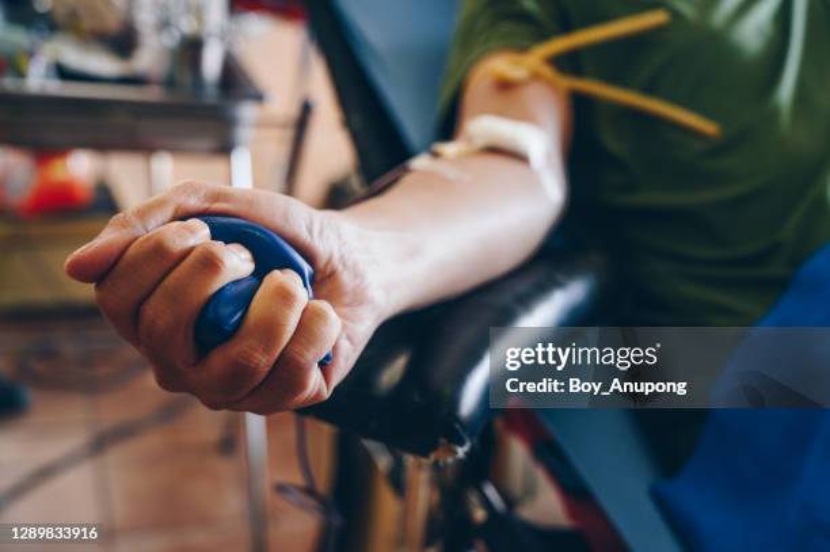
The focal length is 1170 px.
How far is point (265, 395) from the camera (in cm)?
54.1
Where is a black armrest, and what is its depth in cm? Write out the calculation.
Pixel: (453, 357)
Endpoints: (350, 430), (600, 257)
Size in the image = √((600 - 350)² + (430 - 257)²) = 304 px
Actual size ≈ 16.0 cm
Distance = focal length · actual size / size in the image = 1170 · 16.0 / 304 = 61.6 cm
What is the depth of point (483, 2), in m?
0.912
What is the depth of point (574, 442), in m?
0.744
